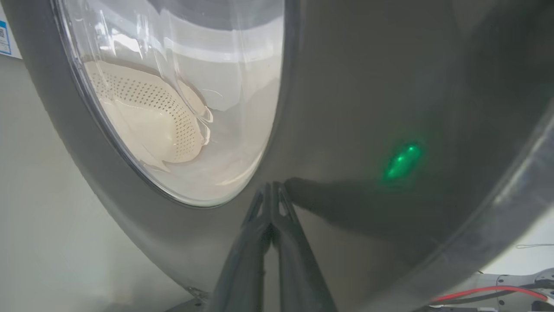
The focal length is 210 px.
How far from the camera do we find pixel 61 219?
41.0cm

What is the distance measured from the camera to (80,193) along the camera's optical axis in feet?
1.453

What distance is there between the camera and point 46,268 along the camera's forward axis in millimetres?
374

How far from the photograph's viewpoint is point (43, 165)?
16.14 inches

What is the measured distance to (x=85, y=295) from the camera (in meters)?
0.413

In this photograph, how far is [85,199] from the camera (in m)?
0.447

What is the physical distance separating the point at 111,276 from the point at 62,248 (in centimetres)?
11.5

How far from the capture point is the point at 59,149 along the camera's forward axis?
437 mm

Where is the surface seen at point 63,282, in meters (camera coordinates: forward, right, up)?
(0.390, -0.426, -0.258)

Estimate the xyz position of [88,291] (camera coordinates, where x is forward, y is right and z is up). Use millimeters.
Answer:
(415, -396, -290)

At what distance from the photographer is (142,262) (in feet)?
1.603

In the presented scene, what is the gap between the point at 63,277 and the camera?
15.41 inches

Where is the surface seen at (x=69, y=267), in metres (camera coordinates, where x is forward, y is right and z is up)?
(0.400, -0.420, -0.230)
